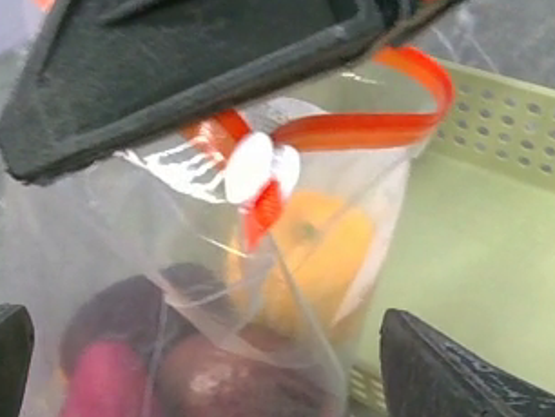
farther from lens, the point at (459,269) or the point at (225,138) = point at (459,269)
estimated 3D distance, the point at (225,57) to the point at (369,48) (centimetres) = 2.8
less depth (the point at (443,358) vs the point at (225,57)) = point at (443,358)
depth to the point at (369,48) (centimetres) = 14.3
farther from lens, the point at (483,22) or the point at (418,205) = point at (483,22)
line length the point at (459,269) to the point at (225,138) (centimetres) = 33.3
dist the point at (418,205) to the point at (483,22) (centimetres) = 19.5
